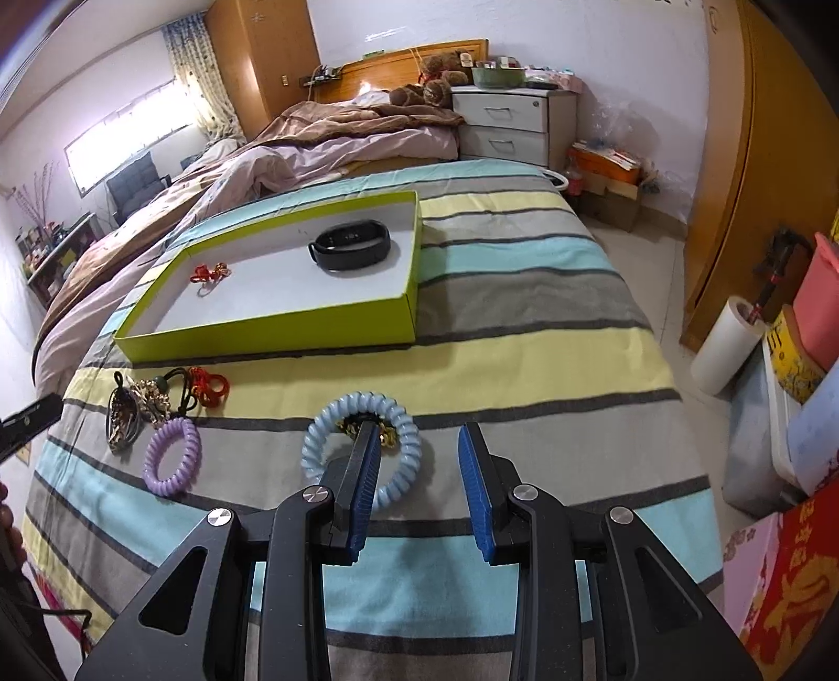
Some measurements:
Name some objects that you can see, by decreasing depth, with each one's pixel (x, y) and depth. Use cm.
- white nightstand: [535, 127], 88.6 cm
- red string bracelet: [202, 273], 26.5 cm
- black smart wristband: [359, 244], 26.3 cm
- black cord bracelet: [188, 402], 16.9 cm
- red string bracelet: [202, 381], 16.8 cm
- purple spiral bracelet: [176, 428], 16.1 cm
- light blue spiral bracelet: [313, 462], 13.5 cm

